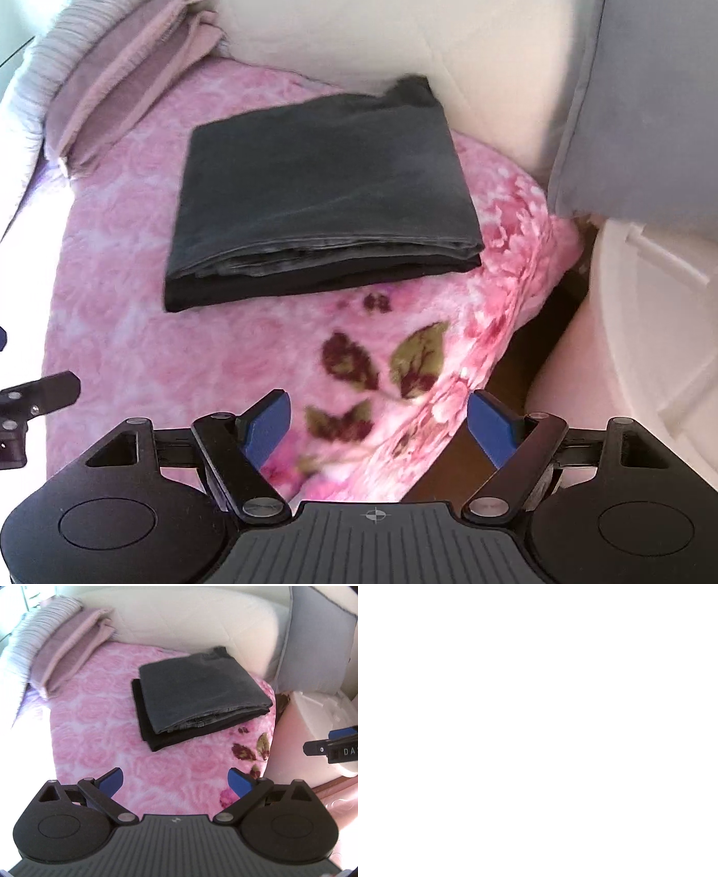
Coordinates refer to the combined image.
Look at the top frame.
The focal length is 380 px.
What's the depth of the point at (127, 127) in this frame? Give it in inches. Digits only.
18.1
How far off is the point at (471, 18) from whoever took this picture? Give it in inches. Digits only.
10.6
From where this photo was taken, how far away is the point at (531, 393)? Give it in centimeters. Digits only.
52.9
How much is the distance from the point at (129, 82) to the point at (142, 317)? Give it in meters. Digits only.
0.375
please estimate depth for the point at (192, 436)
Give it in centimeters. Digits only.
8.1
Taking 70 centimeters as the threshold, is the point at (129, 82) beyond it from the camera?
no
